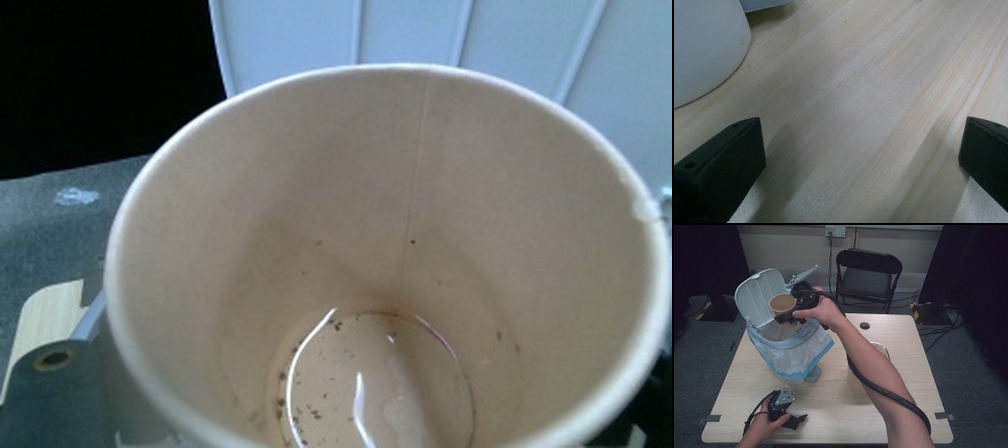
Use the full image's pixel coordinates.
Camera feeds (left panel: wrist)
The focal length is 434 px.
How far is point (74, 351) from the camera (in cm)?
6.6
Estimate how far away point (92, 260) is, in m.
1.33
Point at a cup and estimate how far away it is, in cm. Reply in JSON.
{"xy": [392, 248], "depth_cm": 16.0}
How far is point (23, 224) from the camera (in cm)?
144.7
